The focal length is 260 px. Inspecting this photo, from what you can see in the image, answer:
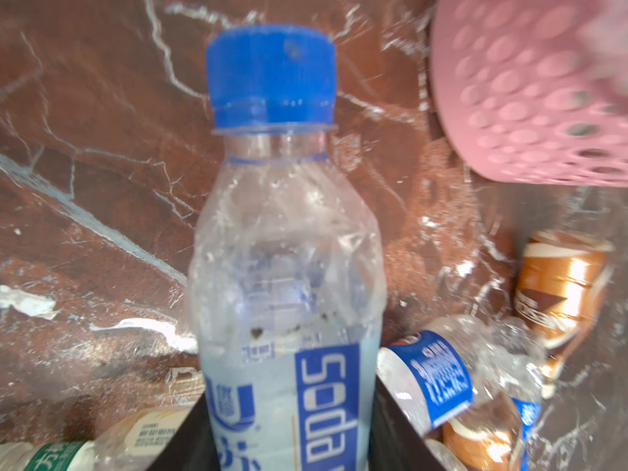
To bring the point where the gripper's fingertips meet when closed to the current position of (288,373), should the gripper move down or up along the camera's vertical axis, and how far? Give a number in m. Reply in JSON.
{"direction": "up", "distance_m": 0.021}

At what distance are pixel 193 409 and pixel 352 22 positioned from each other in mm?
234

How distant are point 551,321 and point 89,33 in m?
0.408

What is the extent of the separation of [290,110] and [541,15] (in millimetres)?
171

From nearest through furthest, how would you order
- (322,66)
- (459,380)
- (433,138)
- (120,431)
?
(322,66), (120,431), (459,380), (433,138)

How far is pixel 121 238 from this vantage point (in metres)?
0.149

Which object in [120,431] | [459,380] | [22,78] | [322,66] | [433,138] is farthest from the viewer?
[433,138]

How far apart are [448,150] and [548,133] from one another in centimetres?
7.6

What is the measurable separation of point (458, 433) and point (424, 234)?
15.8cm

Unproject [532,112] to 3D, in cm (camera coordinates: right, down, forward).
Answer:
(13.4, -7.1, 17.3)

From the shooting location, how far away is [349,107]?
0.657ft

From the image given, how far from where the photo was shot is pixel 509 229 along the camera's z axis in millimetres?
290

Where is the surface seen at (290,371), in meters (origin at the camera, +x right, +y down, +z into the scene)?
(-0.006, 0.029, 0.060)

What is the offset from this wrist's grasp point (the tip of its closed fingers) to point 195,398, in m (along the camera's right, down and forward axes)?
(-0.075, 0.055, 0.083)

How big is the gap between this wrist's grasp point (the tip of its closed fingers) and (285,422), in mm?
33

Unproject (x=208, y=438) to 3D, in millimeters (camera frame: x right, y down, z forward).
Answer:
(-27, 48, 65)

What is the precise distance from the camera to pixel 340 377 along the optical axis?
0.064m

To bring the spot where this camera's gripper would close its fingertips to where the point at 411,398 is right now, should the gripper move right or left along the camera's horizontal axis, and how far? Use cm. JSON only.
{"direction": "right", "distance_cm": 7.3}

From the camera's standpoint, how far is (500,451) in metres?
0.219

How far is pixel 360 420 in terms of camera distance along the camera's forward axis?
0.071m

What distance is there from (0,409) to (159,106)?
0.181m

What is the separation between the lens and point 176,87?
0.152m

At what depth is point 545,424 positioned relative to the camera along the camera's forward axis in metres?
0.365

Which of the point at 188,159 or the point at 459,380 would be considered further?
the point at 459,380

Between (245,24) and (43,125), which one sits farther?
(245,24)

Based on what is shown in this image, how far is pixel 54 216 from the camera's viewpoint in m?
0.135

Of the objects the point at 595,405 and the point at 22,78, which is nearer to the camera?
the point at 22,78
